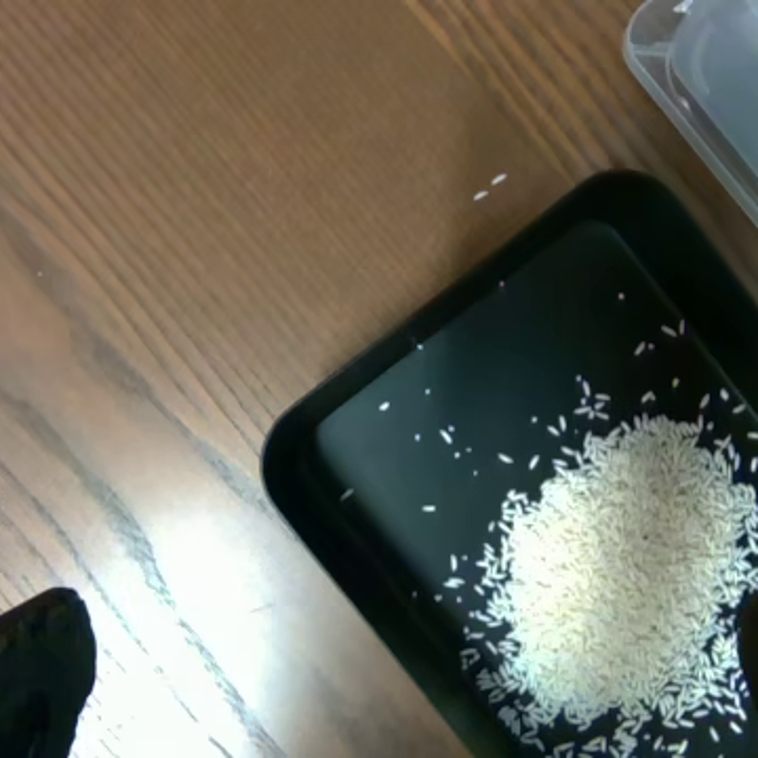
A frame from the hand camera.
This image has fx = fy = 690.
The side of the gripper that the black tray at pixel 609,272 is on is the right.
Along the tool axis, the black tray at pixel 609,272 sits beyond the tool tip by 0.210 m.
